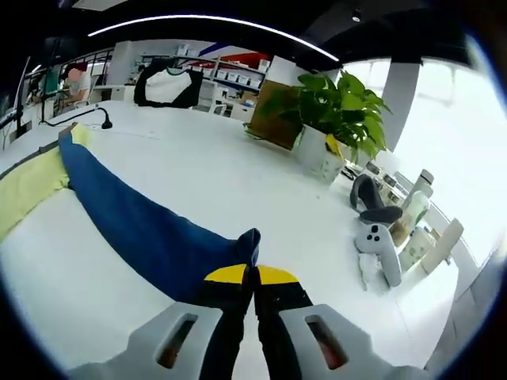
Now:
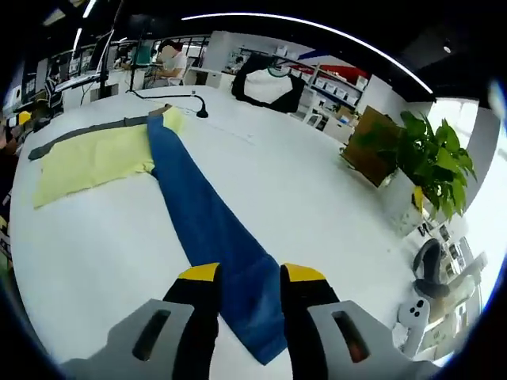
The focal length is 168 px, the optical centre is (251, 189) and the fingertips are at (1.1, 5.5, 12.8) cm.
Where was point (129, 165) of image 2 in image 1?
[48, 186]
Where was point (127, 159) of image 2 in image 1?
[46, 181]
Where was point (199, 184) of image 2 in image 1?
[113, 185]
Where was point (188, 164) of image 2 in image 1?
[100, 169]
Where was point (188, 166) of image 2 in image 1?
[100, 172]
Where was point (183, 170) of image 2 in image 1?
[96, 176]
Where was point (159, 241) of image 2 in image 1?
[88, 246]
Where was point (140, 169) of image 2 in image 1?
[58, 186]
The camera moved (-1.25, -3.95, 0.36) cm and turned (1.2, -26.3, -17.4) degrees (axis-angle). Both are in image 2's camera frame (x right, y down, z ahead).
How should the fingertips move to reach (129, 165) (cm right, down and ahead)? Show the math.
Same point in image 1: (48, 186)
Lens distortion: too large to triangulate
Depth ≈ 21.2 cm
Right of the camera ≈ -19.4 cm
Down from the camera ≈ -3.7 cm
From the fingertips = (right, down, depth) - fingertips = (-19.4, -3.7, 21.2) - (1.1, 5.5, 12.8) = (-20.5, -9.2, 8.4) cm
Would closing now pinch that exact spot? no
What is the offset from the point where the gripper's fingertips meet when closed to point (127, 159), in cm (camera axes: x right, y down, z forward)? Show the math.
Same point in image 1: (46, 181)
Lens distortion: too large to triangulate
Depth ≈ 22.1 cm
Right of the camera ≈ -20.7 cm
Down from the camera ≈ -5.0 cm
From the fingertips = (right, down, depth) - fingertips = (-20.7, -5.0, 22.1) - (1.1, 5.5, 12.8) = (-21.8, -10.5, 9.3) cm
Would closing now pinch that exact spot? no
